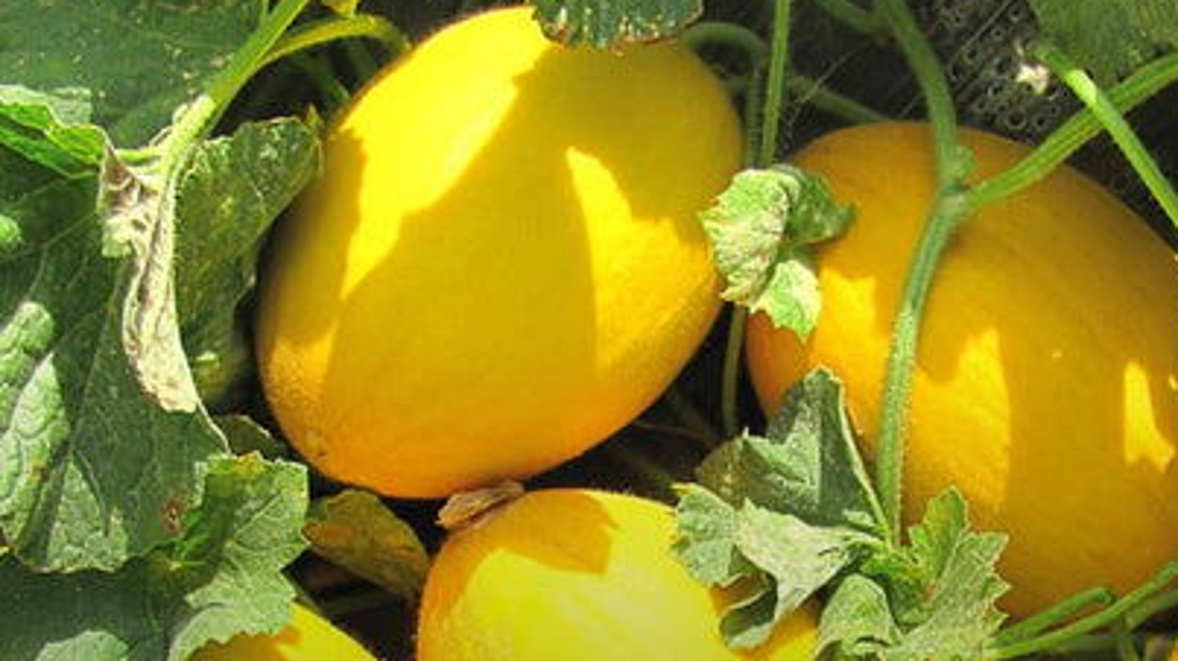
1. Between the fuzzy stem seen at (293, 4) and the green leaf seen at (232, 241), how far is it, in feet?
About 0.3 ft.
